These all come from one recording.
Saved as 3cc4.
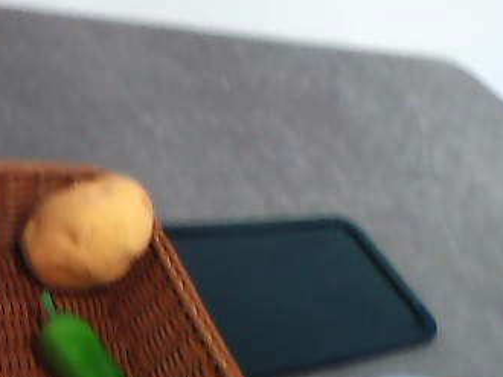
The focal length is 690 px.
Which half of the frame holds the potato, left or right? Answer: Left.
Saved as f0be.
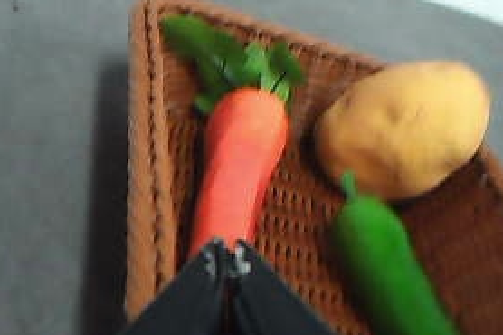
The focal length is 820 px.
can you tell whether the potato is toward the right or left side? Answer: Right.
